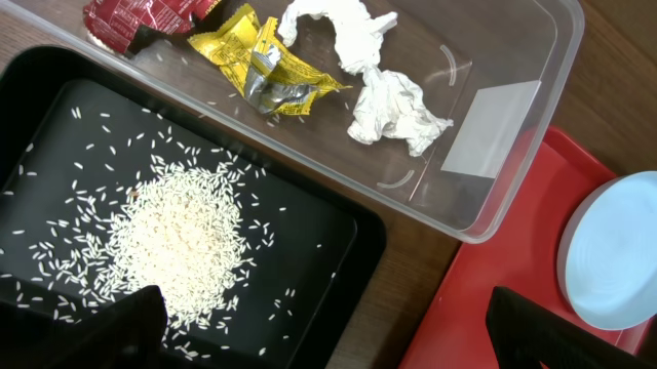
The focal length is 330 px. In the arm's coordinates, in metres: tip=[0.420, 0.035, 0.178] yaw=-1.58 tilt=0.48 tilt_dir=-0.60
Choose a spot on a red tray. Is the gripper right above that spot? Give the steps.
Red tray: pixel (511, 261)
Where the gripper would land: (264, 213)
Error right in the picture ≈ 0.260 m
Error up in the picture ≈ -0.062 m
Picture right, in the arm's axes = (cos(yaw), sin(yaw)) = (cos(-1.58), sin(-1.58)) = (-0.009, -1.000)
Picture up, in the arm's axes = (-sin(yaw), cos(yaw)) = (1.000, -0.009)
Move = error right · picture right + error up · picture up = 0.260 · (-0.009, -1.000) + (-0.062) · (1.000, -0.009) = (-0.064, -0.259) m
Target = tip + move = (0.420, 0.035) + (-0.064, -0.259) = (0.356, -0.224) m
Distance to move = √((-0.064)² + (-0.259)²) = 0.267 m
Lined up (within 0.02 m)? 0.267 ≥ 0.02, so no
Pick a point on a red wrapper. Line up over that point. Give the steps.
Red wrapper: pixel (115, 16)
Where the gripper would land: (264, 213)
Error right in the picture ≈ -0.098 m
Error up in the picture ≈ 0.135 m
Picture right, in the arm's axes = (cos(yaw), sin(yaw)) = (cos(-1.58), sin(-1.58)) = (-0.009, -1.000)
Picture up, in the arm's axes = (-sin(yaw), cos(yaw)) = (1.000, -0.009)
Move = error right · picture right + error up · picture up = -0.098 · (-0.009, -1.000) + 0.135 · (1.000, -0.009) = (0.136, 0.097) m
Target = tip + move = (0.420, 0.035) + (0.136, 0.097) = (0.556, 0.132) m
Distance to move = √(0.136² + 0.097²) = 0.167 m
Lined up already (within 0.02 m)? 0.167 ≥ 0.02, so no
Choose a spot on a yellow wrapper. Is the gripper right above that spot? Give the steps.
Yellow wrapper: pixel (281, 85)
Where the gripper would land: (264, 213)
Error right in the picture ≈ 0.010 m
Error up in the picture ≈ 0.097 m
Picture right, in the arm's axes = (cos(yaw), sin(yaw)) = (cos(-1.58), sin(-1.58)) = (-0.009, -1.000)
Picture up, in the arm's axes = (-sin(yaw), cos(yaw)) = (1.000, -0.009)
Move = error right · picture right + error up · picture up = 0.010 · (-0.009, -1.000) + 0.097 · (1.000, -0.009) = (0.097, -0.011) m
Target = tip + move = (0.420, 0.035) + (0.097, -0.011) = (0.517, 0.024) m
Distance to move = √(0.097² + (-0.011)²) = 0.098 m
Lined up (within 0.02 m)? 0.098 ≥ 0.02, so no
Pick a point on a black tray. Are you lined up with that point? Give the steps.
Black tray: pixel (53, 81)
Where the gripper would land: (264, 213)
Error right in the picture ≈ -0.140 m
Error up in the picture ≈ 0.095 m
Picture right, in the arm's axes = (cos(yaw), sin(yaw)) = (cos(-1.58), sin(-1.58)) = (-0.009, -1.000)
Picture up, in the arm's axes = (-sin(yaw), cos(yaw)) = (1.000, -0.009)
Move = error right · picture right + error up · picture up = -0.140 · (-0.009, -1.000) + 0.095 · (1.000, -0.009) = (0.096, 0.139) m
Target = tip + move = (0.420, 0.035) + (0.096, 0.139) = (0.516, 0.174) m
Distance to move = √(0.096² + 0.139²) = 0.169 m
Lined up (within 0.02 m)? 0.169 ≥ 0.02, so no
